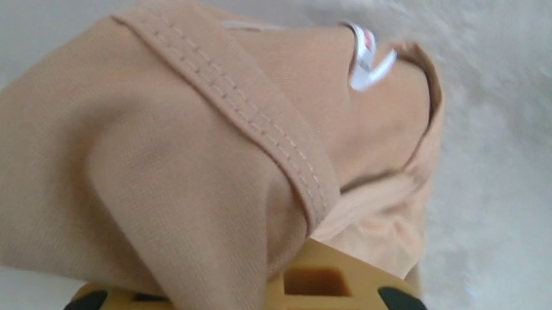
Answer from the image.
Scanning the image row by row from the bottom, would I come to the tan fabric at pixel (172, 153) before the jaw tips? No.
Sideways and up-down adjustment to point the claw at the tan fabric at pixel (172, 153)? Needs 1.1 cm to the left and 3.7 cm up to point at the tan fabric at pixel (172, 153).
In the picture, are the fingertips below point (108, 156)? Yes.
